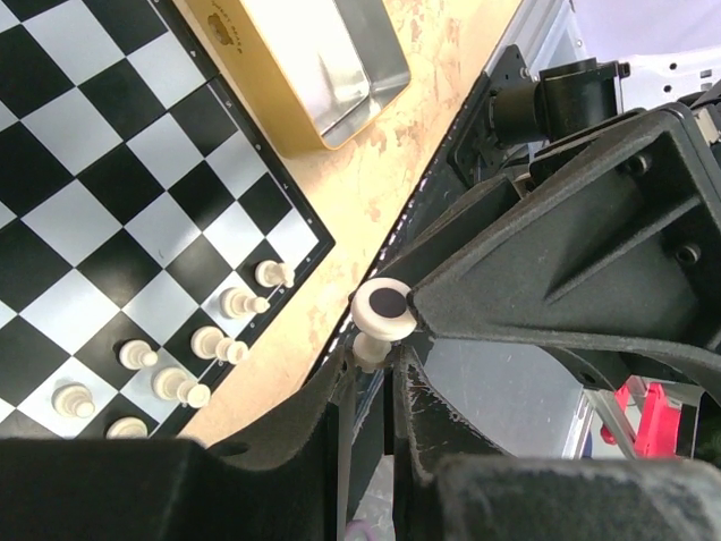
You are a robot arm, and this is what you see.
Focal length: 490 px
[INFO] camera range to the spot at (230,188): 31.6 centimetres
[INFO] lens-to-spot at (328,466) distance: 8.0 centimetres
[INFO] the spot at (48,405) camera depth: 25.1 centimetres
[INFO] distance from camera to the board at (53,189): 24.9 centimetres
[INFO] nearer item, the spot at (73,298) vs the spot at (205,171): the spot at (73,298)
[INFO] the spot at (105,344) depth from viewpoint: 26.8 centimetres
